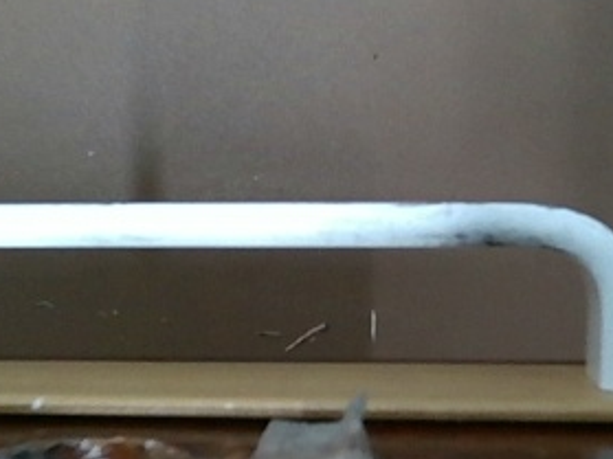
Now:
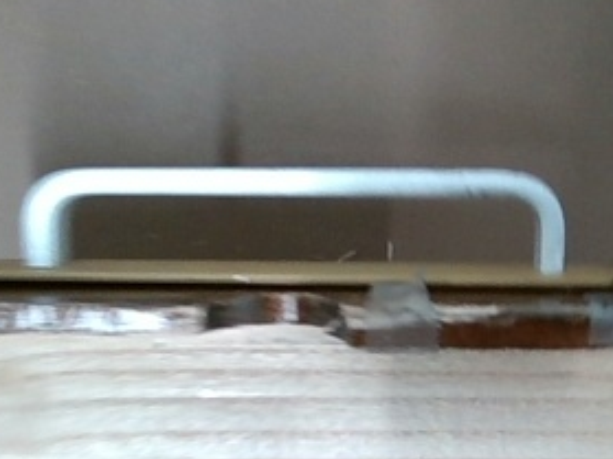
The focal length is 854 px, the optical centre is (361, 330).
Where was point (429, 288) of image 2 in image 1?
[382, 433]
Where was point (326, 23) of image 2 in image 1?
[273, 2]
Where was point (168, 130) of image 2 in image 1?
[59, 158]
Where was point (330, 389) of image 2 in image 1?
out of view
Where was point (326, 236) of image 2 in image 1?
[281, 302]
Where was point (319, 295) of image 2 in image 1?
[169, 444]
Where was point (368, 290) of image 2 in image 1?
[261, 437]
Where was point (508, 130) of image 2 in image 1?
[536, 150]
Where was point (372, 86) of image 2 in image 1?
[341, 91]
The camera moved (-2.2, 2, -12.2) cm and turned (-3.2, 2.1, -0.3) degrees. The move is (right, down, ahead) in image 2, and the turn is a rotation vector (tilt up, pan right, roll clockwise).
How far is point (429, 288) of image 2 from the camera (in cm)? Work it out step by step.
Same point in image 1: (382, 433)
Lens distortion: small
With the camera's turn undone = (382, 433) rotated by (3.2, -2.1, 0.3) degrees = (350, 385)
Parallax in y = 385 - 288 = 97 px
Pixels from centre = 385 - 330 = 55 px
Depth = (focal length · move down - pixels from centre · move ahead) / parallax = (854 · 2 - 55 · (-12.2)) / 97 = (1708 - (-671)) / 97 = 2379 / 97 = 24.5 cm
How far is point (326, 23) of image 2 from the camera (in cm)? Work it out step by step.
Same point in image 1: (273, 2)
Lens distortion: small
With the camera's turn undone = (273, 2) rotated by (3.2, -2.1, 0.3) degrees = (241, -56)
Parallax in x = 241 - 326 = -85 px
Pixels from centre = 241 - 361 = -120 px
Depth = (focal length · move right - pixels from centre · move ahead) / parallax = (854 · (-2.2) - (-120) · (-12.2)) / (-85) = (-1878.8 - 1464) / (-85) = -3342.8 / (-85) = 39.3 cm
